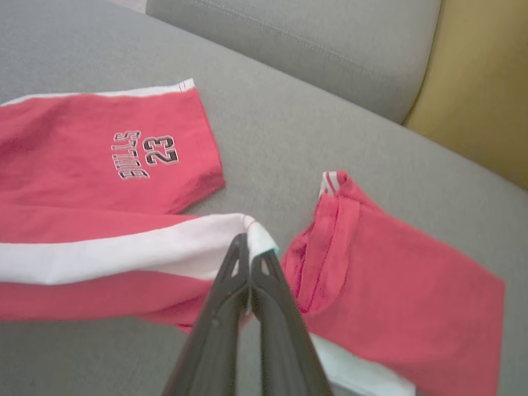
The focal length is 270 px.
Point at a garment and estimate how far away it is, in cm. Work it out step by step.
Pixel: (399, 300)
Opposite edges: (300, 234), (498, 370)
Span in pixels = sqrt((498 - 300)^2 + (370 - 234)^2) = 240 px
Actual span ≈ 21.6 cm
Distance = focal length * actual span / span in pixels = 270 * 21.6 / 240 = 24.3 cm
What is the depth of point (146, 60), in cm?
36.1
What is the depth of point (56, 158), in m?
0.255
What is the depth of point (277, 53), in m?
0.484
